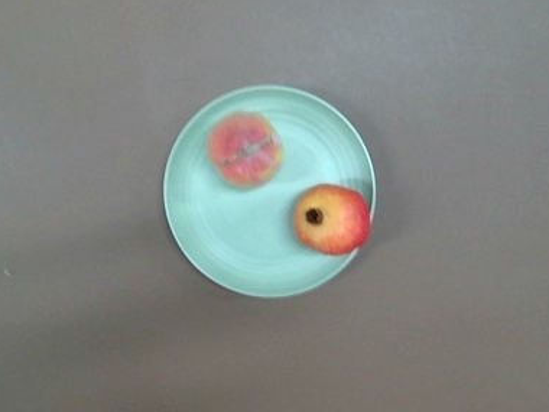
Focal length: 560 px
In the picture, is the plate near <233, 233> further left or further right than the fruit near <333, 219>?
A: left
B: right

A

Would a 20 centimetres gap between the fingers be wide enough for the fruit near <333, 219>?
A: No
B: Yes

B

